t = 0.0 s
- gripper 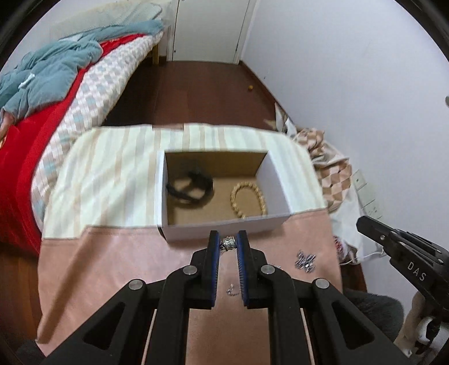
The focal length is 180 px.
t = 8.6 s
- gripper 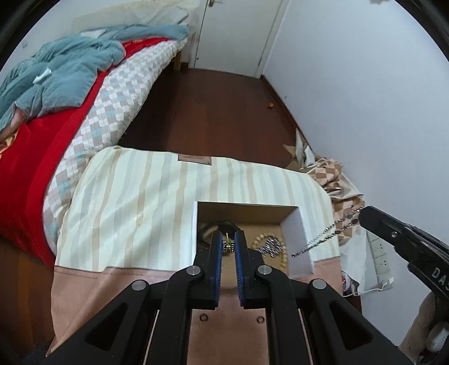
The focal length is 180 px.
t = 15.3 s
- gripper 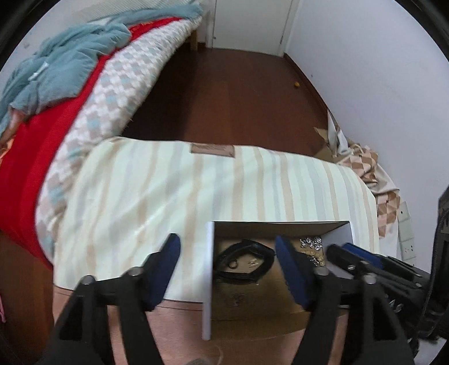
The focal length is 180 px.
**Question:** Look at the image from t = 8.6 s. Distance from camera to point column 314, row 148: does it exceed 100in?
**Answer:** no

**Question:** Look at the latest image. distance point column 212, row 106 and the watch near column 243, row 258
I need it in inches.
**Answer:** 39.2

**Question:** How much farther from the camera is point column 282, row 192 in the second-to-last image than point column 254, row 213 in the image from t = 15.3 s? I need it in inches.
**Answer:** 5.3

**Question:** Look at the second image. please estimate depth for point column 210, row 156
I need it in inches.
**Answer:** 40.1

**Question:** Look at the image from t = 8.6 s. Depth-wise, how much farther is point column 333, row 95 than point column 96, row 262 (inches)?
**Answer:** 26.5

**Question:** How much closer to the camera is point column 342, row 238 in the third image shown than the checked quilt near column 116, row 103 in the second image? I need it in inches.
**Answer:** 9.8

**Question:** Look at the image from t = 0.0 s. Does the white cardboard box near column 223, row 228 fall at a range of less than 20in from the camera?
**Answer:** yes

